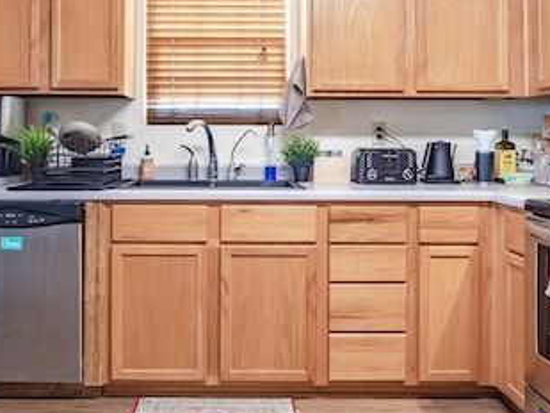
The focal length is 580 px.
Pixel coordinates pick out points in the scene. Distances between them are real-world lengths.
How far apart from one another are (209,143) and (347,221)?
3.08ft

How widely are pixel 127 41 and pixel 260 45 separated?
0.74m

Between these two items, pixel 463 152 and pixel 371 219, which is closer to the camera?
pixel 371 219

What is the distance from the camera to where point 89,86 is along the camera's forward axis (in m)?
2.78

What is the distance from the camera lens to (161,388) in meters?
2.65

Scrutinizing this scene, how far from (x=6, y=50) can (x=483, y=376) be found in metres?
2.68

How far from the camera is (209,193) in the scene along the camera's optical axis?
253cm

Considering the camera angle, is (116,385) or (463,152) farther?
(463,152)

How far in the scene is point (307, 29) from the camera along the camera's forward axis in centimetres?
283

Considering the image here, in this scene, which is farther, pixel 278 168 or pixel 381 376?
pixel 278 168

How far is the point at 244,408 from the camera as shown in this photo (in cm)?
256

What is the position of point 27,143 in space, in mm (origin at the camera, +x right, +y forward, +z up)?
(-1207, 2776, 312)

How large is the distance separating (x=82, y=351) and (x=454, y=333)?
1625 millimetres

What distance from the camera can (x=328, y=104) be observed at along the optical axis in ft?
10.4

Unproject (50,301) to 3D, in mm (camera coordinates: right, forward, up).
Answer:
(-973, 2537, -405)

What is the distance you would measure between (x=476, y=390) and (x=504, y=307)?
431 mm

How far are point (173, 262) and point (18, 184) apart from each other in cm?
93

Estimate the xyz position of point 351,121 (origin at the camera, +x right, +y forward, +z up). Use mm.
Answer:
(422, 3188, 474)

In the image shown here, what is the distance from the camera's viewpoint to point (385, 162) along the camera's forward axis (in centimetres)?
298

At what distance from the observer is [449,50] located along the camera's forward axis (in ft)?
9.33

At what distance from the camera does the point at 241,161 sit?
3.20 meters
